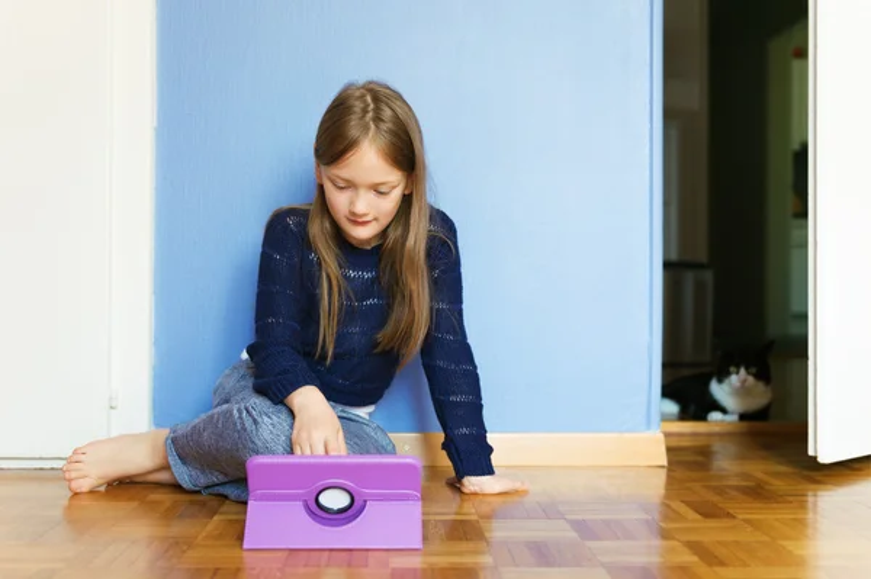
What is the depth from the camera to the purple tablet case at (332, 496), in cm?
109.3
